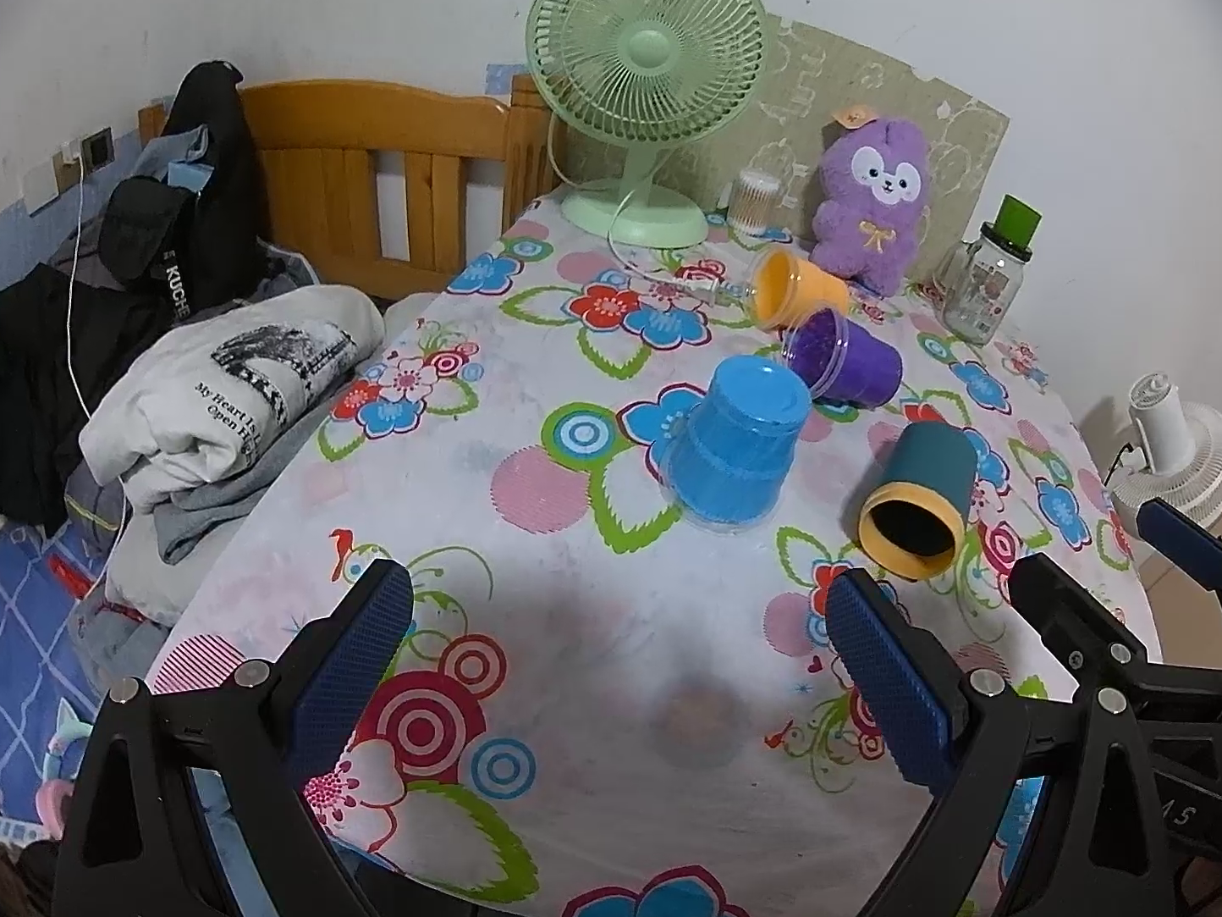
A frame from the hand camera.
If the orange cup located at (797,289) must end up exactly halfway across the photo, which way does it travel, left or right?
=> left
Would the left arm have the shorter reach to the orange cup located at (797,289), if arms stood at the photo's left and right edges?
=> no
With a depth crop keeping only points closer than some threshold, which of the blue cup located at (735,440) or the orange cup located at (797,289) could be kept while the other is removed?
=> the blue cup
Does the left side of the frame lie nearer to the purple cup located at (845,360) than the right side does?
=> no
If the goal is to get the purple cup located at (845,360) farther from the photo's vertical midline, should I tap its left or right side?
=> left
